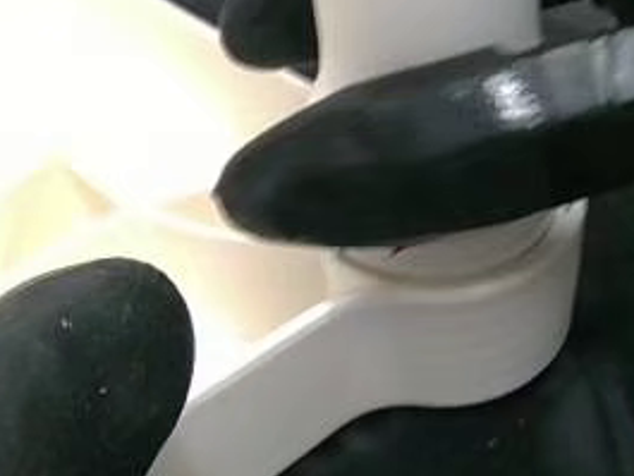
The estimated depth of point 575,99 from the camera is 5.2 in.
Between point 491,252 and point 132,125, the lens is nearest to point 491,252.
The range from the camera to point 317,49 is 8.0 in.
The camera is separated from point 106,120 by 9.9 in.
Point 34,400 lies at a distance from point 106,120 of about 7.3 in.
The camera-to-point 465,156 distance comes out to 5.3 in.
